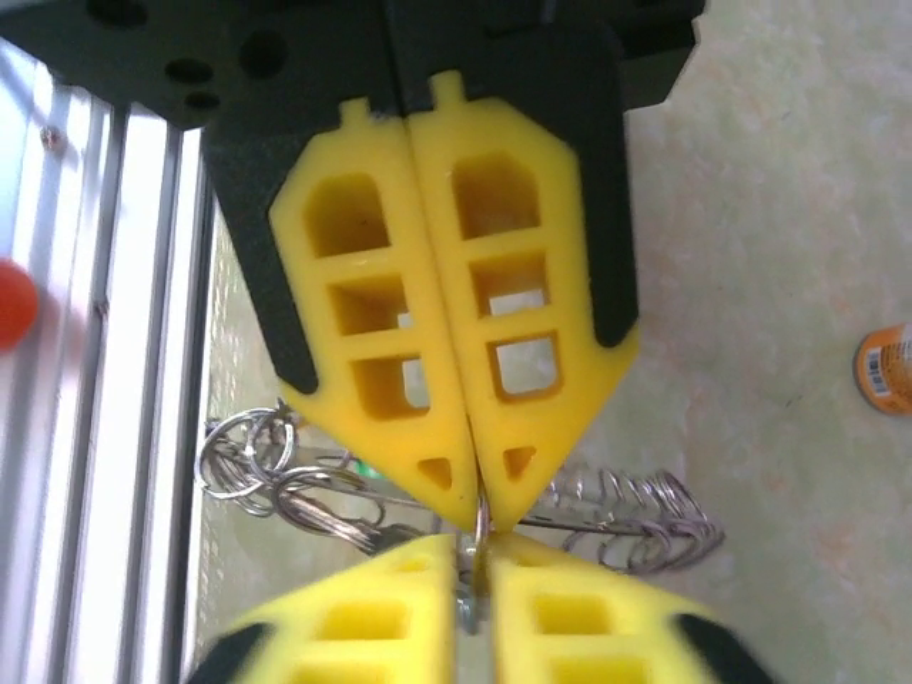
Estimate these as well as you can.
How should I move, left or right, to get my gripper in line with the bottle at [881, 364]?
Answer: right
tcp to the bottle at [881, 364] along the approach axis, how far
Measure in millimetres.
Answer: around 213 millimeters
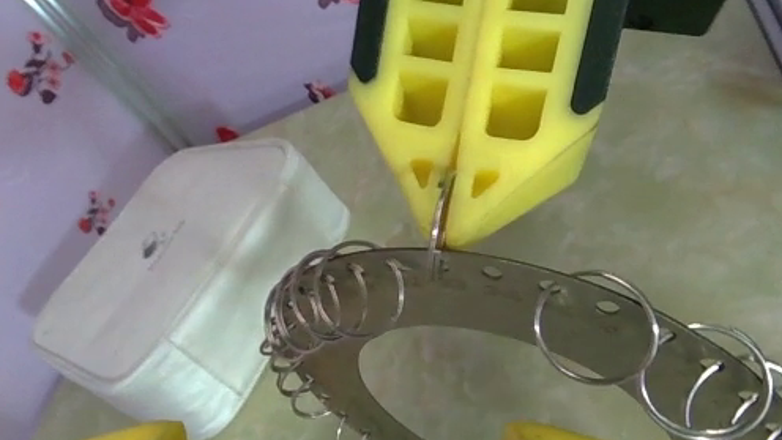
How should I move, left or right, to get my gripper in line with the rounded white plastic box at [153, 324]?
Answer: left
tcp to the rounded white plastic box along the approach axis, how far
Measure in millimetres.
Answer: around 294 millimeters
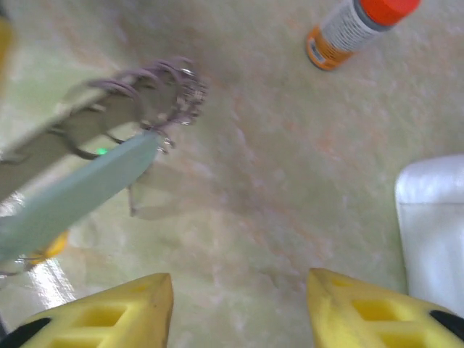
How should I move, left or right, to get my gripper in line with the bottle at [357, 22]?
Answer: right
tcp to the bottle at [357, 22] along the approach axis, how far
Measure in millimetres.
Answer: around 219 millimeters
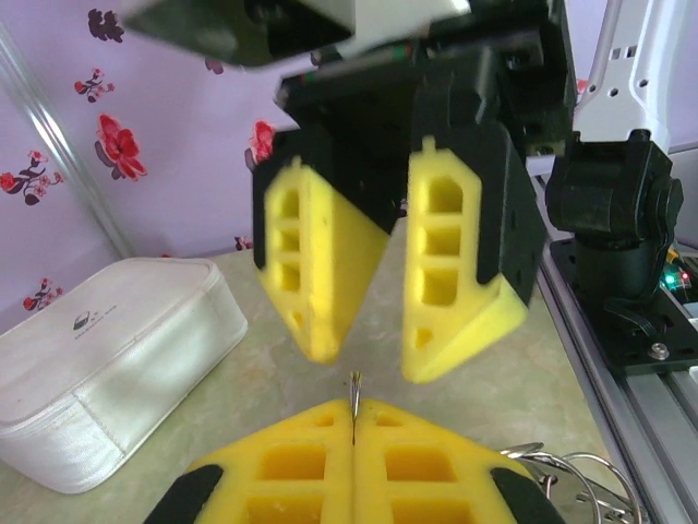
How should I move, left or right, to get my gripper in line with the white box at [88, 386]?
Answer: left
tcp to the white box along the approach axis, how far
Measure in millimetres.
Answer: around 196 millimeters
